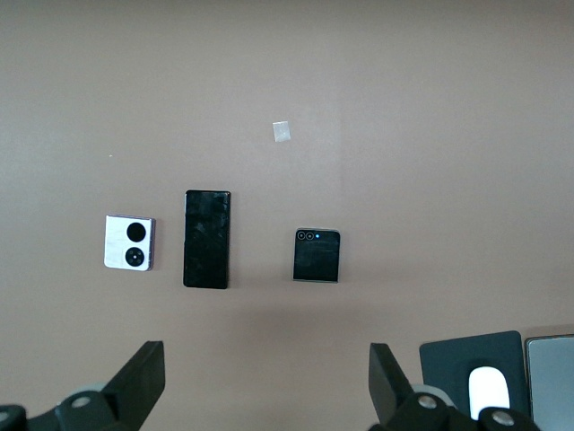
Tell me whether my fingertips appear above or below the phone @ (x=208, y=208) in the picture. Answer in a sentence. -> The fingertips appear below the phone @ (x=208, y=208) in the picture.
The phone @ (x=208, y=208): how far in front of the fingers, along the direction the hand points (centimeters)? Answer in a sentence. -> In the pointing direction, the distance still to close between the jaws and the phone @ (x=208, y=208) is 39.3 cm.
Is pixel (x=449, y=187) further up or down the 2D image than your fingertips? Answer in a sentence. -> Pixel (x=449, y=187) is further up in the 2D image.
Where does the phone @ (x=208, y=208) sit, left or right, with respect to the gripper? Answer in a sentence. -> To bring the tool in line with the phone @ (x=208, y=208), nudge it left.
